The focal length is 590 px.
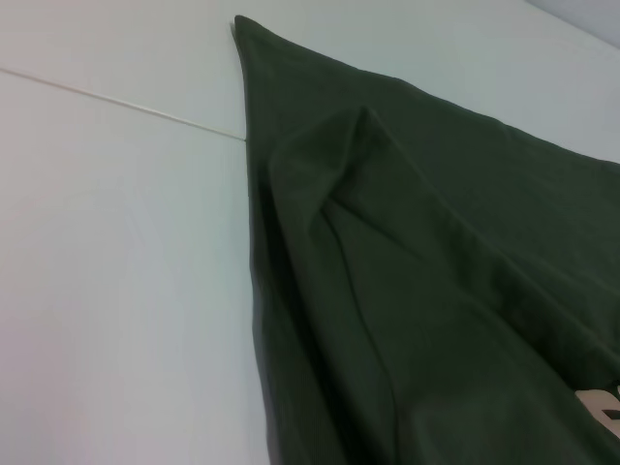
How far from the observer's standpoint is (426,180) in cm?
38.2

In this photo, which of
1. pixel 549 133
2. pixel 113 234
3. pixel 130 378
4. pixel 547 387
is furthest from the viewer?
pixel 549 133

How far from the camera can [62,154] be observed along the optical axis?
261 millimetres

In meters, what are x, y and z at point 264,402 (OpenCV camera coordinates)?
(-0.014, 0.061, 0.219)

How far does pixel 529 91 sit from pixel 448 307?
0.414 metres

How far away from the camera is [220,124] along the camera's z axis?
33.3 centimetres

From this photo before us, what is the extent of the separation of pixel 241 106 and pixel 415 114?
0.160m

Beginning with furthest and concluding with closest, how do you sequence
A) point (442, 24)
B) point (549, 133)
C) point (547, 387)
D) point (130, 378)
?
point (442, 24), point (549, 133), point (547, 387), point (130, 378)

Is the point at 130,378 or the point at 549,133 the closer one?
the point at 130,378

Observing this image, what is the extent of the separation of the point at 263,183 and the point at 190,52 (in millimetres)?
119

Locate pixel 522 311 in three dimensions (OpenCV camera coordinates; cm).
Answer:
(12.2, 4.2, 33.0)

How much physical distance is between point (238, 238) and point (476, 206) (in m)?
0.196

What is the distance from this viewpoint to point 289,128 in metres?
0.361

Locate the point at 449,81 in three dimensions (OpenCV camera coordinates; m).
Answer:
(0.135, -0.143, 0.548)

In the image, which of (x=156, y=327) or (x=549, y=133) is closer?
(x=156, y=327)

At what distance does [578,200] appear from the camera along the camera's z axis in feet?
1.605

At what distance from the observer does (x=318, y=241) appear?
29.4 cm

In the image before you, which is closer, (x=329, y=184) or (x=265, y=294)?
(x=265, y=294)

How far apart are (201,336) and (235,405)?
30mm

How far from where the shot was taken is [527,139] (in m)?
0.531

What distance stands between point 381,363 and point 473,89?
15.11 inches

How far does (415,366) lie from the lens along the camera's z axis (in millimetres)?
265

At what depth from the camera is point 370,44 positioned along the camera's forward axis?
52.4cm
